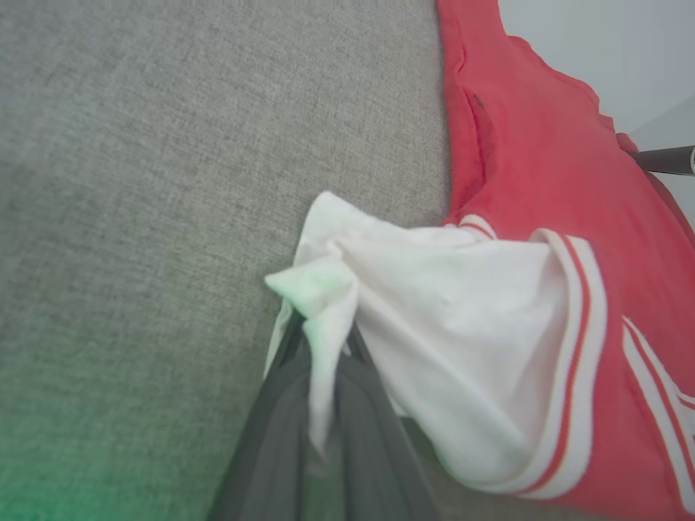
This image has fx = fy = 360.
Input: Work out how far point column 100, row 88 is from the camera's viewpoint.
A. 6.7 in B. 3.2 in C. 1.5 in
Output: B
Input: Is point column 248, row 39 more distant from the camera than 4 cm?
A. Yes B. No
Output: A
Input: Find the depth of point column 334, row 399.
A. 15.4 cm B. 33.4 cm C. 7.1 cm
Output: C
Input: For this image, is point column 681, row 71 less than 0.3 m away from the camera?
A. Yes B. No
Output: B
